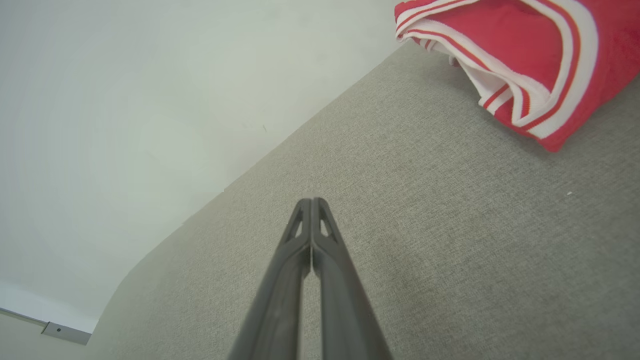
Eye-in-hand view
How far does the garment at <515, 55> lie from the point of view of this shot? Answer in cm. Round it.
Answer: 16
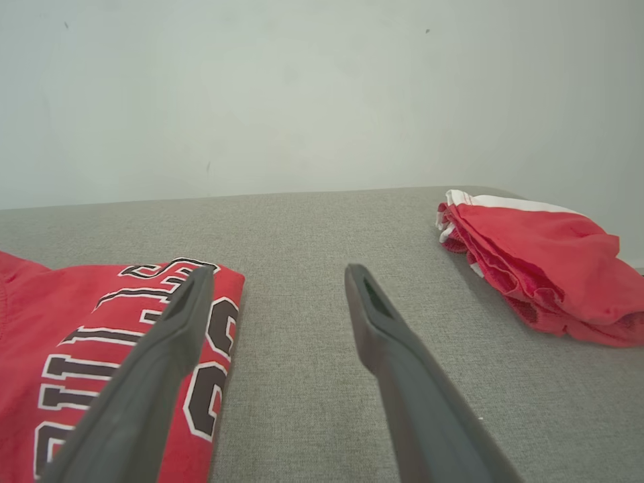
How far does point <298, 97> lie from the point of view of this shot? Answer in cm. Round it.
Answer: 57
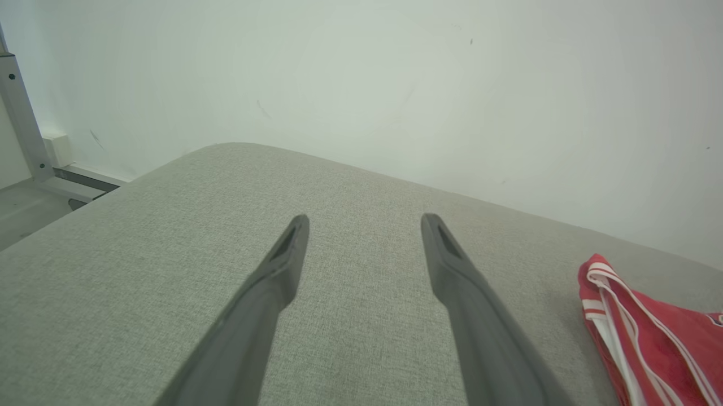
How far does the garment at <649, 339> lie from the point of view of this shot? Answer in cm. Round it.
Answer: 20
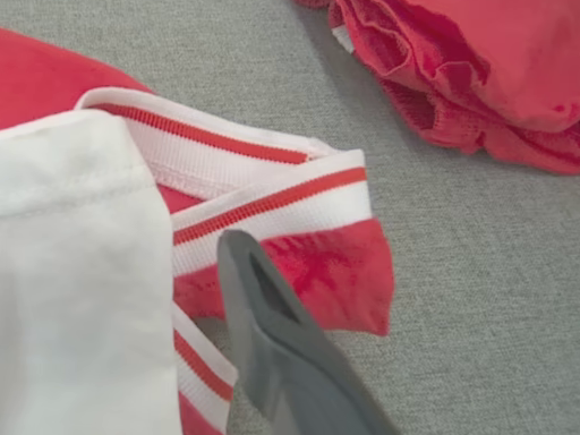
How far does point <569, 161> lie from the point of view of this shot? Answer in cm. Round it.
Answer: 26
